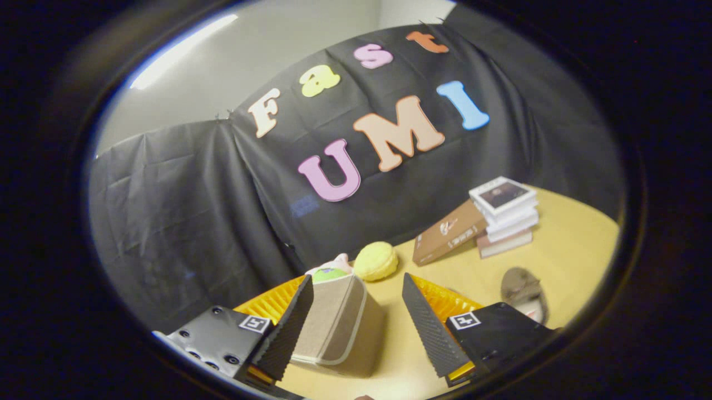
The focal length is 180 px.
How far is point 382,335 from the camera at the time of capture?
33.6cm

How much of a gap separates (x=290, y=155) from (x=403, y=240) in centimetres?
83.5

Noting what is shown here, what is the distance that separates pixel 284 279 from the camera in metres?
0.879

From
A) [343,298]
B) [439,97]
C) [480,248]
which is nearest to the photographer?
[343,298]

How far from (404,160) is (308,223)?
2.134 feet

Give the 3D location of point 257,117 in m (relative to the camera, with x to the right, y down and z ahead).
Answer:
(-0.707, -0.706, 0.963)

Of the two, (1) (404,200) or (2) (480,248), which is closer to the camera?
(2) (480,248)

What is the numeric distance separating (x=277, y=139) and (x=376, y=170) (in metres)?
0.644

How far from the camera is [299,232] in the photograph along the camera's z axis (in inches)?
39.86

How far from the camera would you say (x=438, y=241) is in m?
0.554

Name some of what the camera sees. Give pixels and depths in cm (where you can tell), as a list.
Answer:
- tan bench (562,261)
- beige fabric storage box (339,328): 23.5 cm
- brown book (449,232): 54.5 cm
- black cloth wall (183,222)
- grey shoe (523,291)
- yellow round plush (376,260): 57.4 cm

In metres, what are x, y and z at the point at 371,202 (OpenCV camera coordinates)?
(0.056, -0.027, 0.922)

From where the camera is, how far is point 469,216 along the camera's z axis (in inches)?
20.60

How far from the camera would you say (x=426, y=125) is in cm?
76.4

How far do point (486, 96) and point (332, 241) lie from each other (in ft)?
4.227

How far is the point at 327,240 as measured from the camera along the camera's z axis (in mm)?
1011

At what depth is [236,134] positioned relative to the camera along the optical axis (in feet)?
3.238

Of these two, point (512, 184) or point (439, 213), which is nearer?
point (512, 184)
